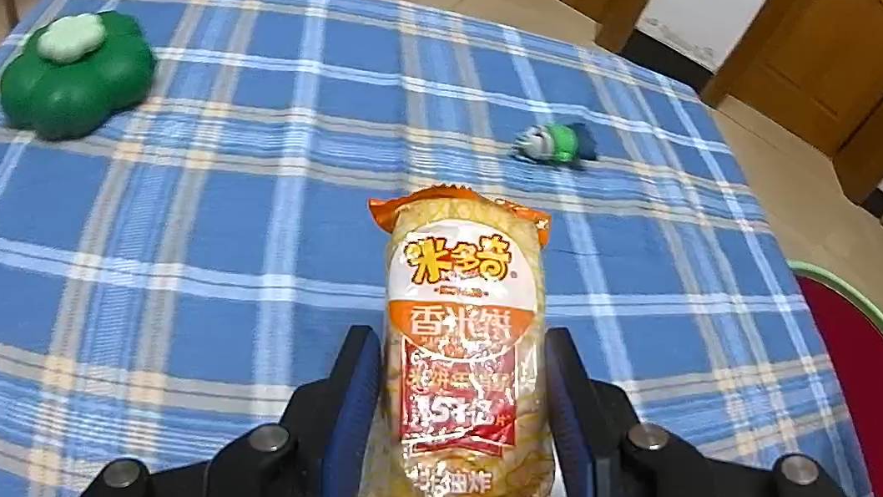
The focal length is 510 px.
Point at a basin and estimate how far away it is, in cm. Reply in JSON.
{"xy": [846, 316], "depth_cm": 39.1}
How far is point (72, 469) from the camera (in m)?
0.120
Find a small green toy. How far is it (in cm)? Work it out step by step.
Position in the image: (555, 141)
Edge pixels: (513, 147), (596, 143)
Size in the image = √((596 - 513)² + (147 - 143)²) = 83 px
Physical size ≈ 5.1 cm
Distance from the camera = focal length × physical size / size in the image = 510 × 5.1 / 83 = 31.3 cm
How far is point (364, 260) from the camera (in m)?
0.219
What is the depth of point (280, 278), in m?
0.199
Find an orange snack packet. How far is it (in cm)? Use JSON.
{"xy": [460, 367], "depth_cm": 10.8}
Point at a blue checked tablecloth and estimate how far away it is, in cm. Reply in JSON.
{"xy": [137, 284], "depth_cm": 17.4}
